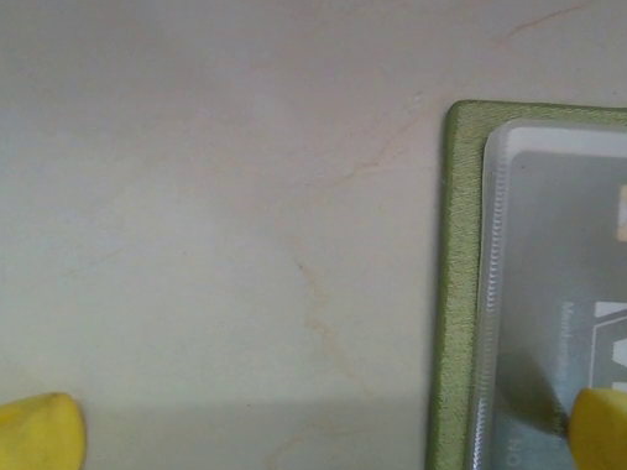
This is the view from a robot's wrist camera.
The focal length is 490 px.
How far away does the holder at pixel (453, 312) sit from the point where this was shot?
96 mm
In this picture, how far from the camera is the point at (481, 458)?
97 mm
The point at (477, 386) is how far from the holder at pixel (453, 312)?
16 mm
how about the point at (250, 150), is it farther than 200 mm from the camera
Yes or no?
no
